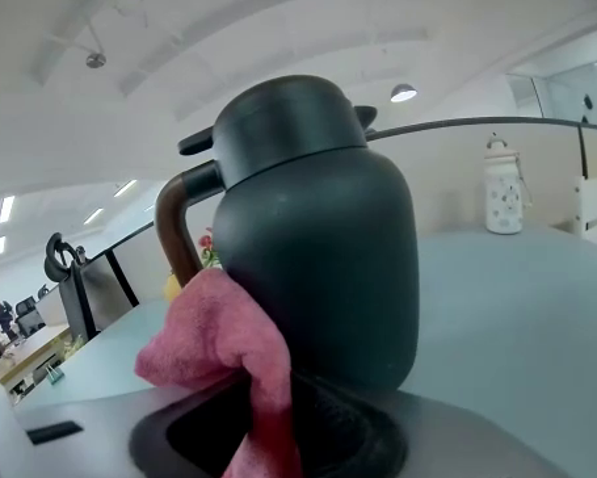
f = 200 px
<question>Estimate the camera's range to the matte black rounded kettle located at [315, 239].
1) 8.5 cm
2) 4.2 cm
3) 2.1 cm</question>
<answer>1) 8.5 cm</answer>
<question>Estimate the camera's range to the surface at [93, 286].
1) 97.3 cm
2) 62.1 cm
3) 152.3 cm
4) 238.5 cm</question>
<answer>2) 62.1 cm</answer>
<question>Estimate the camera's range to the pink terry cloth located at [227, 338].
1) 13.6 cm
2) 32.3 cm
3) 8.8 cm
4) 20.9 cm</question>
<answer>3) 8.8 cm</answer>
